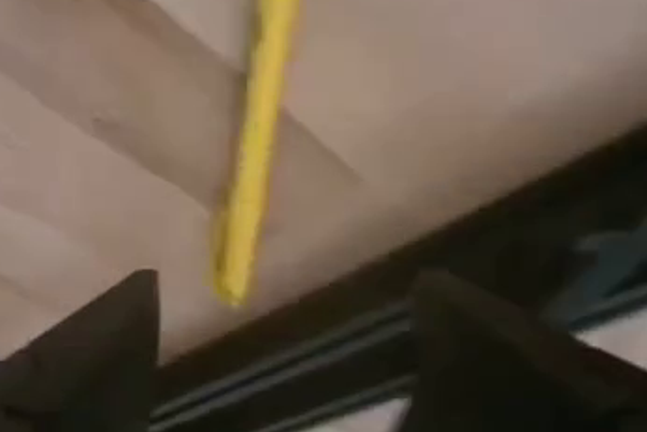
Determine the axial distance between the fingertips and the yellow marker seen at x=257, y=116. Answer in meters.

About 0.062 meters

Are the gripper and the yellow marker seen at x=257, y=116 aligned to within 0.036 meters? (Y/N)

Y

